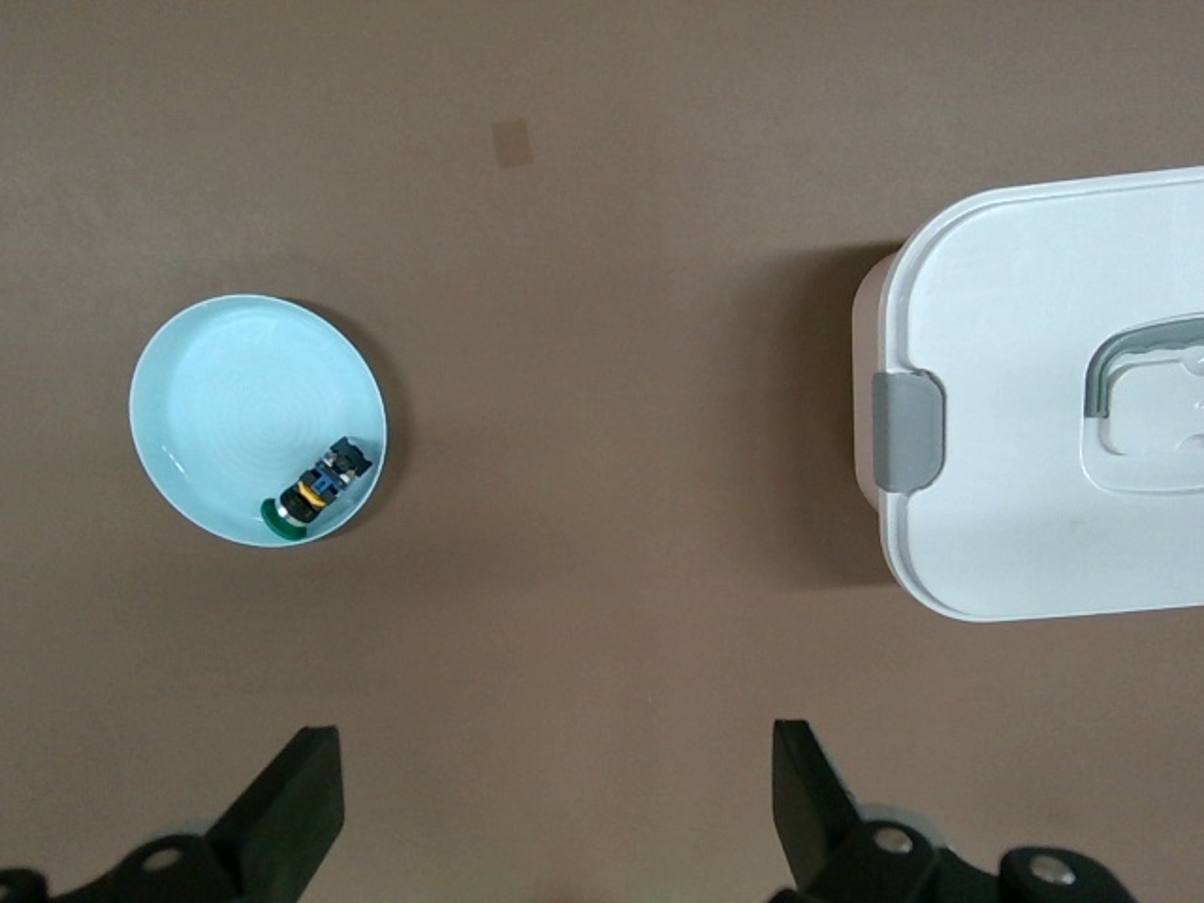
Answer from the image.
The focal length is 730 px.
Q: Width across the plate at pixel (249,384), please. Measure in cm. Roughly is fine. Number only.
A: 19
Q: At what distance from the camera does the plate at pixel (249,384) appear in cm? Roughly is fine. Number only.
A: 54
